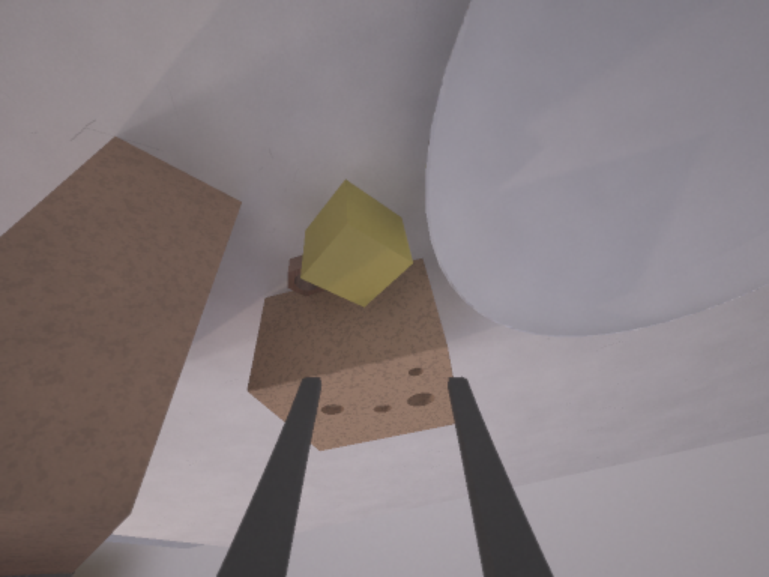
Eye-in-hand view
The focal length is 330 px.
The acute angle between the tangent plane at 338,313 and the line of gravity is 0°.
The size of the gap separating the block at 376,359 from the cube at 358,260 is 0.009 metres.
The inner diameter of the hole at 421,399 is 0.015 metres.
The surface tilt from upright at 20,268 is 0°.
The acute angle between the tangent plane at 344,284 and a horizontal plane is 0°.
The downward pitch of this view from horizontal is 44°.
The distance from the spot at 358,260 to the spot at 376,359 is 0.044 metres.
